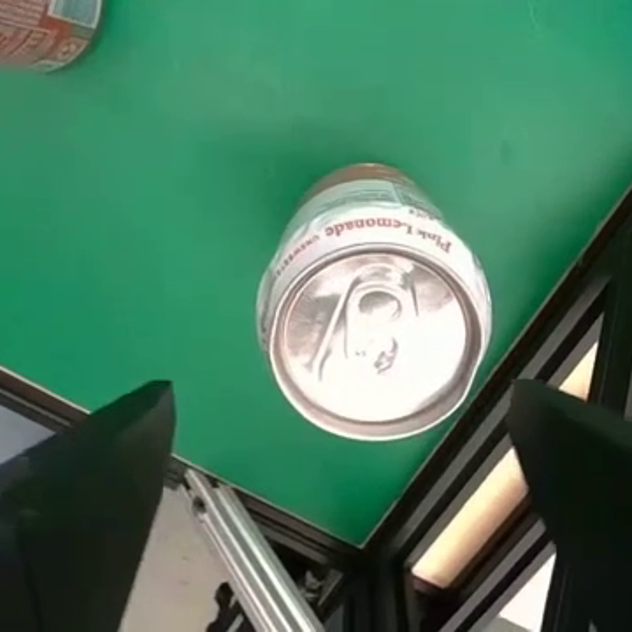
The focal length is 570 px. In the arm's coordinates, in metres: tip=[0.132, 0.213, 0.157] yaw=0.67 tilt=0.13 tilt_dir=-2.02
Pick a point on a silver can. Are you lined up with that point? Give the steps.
Silver can: pixel (371, 295)
Spot straight below the gripper: (359, 325)
Offset right in the picture ≈ 0.003 m
Offset up in the picture ≈ 0.008 m
Picture right, in the arm's axes = (cos(yaw), sin(yaw)) = (cos(0.67), sin(0.67)) = (0.784, 0.621)
Picture up, in the arm's axes = (-sin(yaw), cos(yaw)) = (-0.621, 0.784)
Move = offset right * picture right + offset up * picture up = 0.003 * (0.784, 0.621) + 0.008 * (-0.621, 0.784) = (-0.003, 0.008) m
New position = tip + move = (0.132, 0.213) + (-0.003, 0.008) = (0.129, 0.221) m
Distance to move = sqrt((-0.003)^2 + 0.008^2) = 0.009 m
Lined up (within 0.02 m)? 0.009 < 0.02, so yes
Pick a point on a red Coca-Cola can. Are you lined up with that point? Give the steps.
Red Coca-Cola can: pixel (32, 34)
Spot straight below the gripper: (359, 325)
Offset right in the picture ≈ -0.115 m
Offset up in the picture ≈ 0.069 m
Picture right, in the arm's axes = (cos(yaw), sin(yaw)) = (cos(0.67), sin(0.67)) = (0.784, 0.621)
Picture up, in the arm's axes = (-sin(yaw), cos(yaw)) = (-0.621, 0.784)
Move = offset right * picture right + offset up * picture up = -0.115 * (0.784, 0.621) + 0.069 * (-0.621, 0.784) = (-0.133, -0.017) m
New position = tip + move = (0.132, 0.213) + (-0.133, -0.017) = (-0.001, 0.196) m
Distance to move = sqrt((-0.133)^2 + (-0.017)^2) = 0.134 m
Lined up (within 0.02 m)? 0.134 >= 0.02, so no
